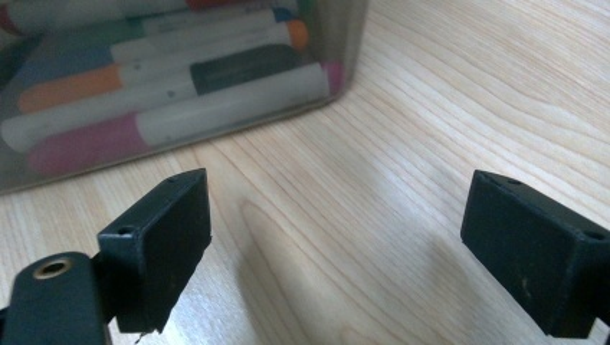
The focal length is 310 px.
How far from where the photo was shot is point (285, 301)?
0.11m

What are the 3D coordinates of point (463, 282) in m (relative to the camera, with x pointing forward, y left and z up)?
(0.104, -0.053, -0.037)

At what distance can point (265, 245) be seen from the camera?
11.6cm

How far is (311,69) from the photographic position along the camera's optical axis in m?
0.14

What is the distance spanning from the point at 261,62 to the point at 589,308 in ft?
0.43

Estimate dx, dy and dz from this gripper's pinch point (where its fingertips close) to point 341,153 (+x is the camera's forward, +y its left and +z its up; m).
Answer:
(0.021, -0.007, 0.015)

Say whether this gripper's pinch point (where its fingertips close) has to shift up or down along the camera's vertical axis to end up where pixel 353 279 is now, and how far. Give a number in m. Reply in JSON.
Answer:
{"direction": "down", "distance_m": 0.031}

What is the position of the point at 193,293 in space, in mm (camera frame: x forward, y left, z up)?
(109, 39, -43)

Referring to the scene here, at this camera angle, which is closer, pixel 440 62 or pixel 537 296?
pixel 537 296

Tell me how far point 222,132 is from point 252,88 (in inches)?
0.98

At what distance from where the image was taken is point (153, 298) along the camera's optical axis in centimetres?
6.4

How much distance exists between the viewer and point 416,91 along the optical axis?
14.8 centimetres

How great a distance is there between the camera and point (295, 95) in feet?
0.44

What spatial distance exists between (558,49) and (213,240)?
0.18m

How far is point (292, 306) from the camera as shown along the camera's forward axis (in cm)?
10.5

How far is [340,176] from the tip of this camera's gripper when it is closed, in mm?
17

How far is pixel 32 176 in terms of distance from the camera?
13.5 cm

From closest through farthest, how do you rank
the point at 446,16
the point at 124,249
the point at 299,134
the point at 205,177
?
the point at 124,249 < the point at 205,177 < the point at 299,134 < the point at 446,16

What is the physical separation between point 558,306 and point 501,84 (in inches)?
4.47

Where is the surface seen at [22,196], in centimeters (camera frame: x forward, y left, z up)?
(13.9, 12.6, -1.1)

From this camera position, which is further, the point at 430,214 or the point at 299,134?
the point at 299,134

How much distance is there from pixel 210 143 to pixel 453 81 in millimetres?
118

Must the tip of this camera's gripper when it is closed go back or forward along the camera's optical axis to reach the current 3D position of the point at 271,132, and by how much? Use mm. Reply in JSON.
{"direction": "forward", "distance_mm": 30}

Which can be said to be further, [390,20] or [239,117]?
[390,20]

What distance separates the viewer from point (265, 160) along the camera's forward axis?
0.442 ft

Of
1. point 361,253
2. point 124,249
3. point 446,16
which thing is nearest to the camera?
point 124,249

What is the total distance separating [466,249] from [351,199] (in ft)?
0.14
